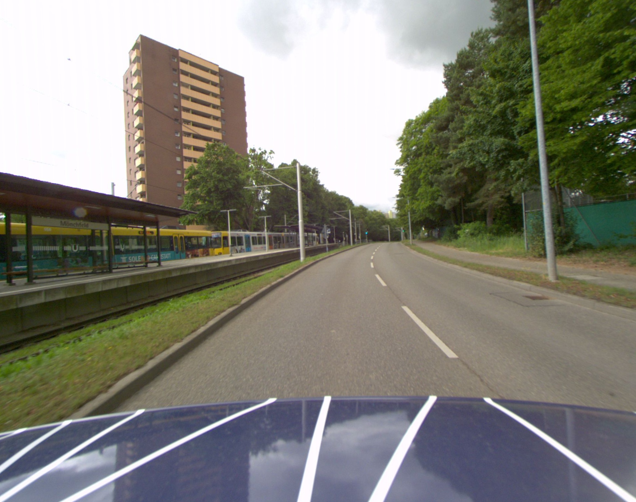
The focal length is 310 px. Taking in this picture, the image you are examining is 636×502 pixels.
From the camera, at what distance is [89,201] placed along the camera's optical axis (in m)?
11.9

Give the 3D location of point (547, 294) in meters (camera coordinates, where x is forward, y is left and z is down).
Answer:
(7.25, -5.45, 1.02)

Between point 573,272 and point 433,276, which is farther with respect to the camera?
point 433,276

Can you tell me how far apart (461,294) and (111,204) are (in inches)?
529

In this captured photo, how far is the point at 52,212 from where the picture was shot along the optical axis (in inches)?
462

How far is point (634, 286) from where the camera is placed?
727 cm

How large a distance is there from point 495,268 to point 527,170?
3871mm

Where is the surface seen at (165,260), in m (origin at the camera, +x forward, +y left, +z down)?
(23.54, 11.27, 0.68)

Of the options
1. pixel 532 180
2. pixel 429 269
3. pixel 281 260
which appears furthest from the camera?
pixel 281 260

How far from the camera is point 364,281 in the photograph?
11.5 metres

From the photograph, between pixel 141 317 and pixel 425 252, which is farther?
pixel 425 252

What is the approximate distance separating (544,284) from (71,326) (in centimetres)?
1341

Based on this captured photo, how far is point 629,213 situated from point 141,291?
2021 cm

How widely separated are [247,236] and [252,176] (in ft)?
54.4

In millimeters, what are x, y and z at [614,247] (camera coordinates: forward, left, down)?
(12294, -12132, -143)

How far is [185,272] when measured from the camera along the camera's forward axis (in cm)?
1473

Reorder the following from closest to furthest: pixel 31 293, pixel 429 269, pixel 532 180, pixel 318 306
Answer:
pixel 318 306 → pixel 31 293 → pixel 532 180 → pixel 429 269

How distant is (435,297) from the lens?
8081mm

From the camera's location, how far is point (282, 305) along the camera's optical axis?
26.7 feet

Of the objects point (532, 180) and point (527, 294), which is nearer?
point (527, 294)

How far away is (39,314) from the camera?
29.5 feet

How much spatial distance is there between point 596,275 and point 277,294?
31.2 feet

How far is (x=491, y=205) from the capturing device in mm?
26686
